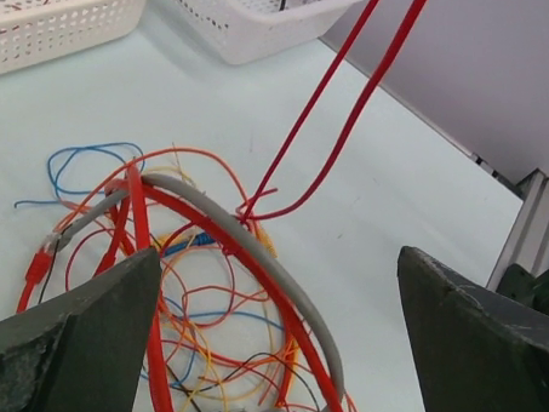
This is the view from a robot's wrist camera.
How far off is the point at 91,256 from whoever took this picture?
40 centimeters.
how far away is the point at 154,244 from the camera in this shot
42 centimeters.
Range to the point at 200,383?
37 centimeters.
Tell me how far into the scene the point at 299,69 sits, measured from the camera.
64 centimeters.
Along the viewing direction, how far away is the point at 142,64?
54 centimeters.
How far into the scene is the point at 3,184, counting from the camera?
41 centimeters.
